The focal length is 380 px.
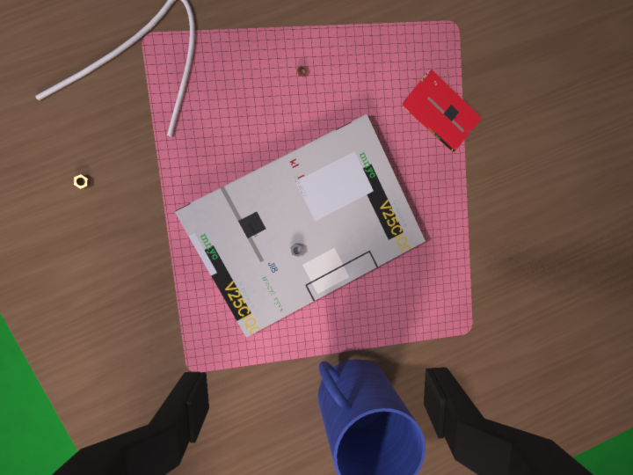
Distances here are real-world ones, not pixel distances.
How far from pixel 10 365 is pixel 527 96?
1.654 m

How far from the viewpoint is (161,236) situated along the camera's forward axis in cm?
42.6

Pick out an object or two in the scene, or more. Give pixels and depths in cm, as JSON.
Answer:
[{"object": "nut", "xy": [299, 253], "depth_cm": 42.7}, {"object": "book", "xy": [309, 209], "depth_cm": 43.0}, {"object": "mug", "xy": [373, 433], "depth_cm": 46.0}, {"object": "card", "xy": [441, 111], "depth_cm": 45.1}]

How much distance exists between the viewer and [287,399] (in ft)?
1.526

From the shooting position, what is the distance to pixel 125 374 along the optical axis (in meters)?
0.437

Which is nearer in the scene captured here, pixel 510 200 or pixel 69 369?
pixel 69 369

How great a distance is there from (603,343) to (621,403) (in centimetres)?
9.4

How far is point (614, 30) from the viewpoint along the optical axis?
47.0 cm

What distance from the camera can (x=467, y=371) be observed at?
19.42 inches

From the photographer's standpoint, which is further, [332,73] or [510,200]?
[510,200]

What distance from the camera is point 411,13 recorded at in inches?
17.15

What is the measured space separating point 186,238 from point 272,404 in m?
0.223

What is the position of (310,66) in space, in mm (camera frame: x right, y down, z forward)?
(-6, -191, 427)

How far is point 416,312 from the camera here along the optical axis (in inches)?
18.70

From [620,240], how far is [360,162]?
36.7 cm

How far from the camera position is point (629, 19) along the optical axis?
1.546 feet

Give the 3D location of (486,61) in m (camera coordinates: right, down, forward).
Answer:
(0.202, -0.209, 0.453)
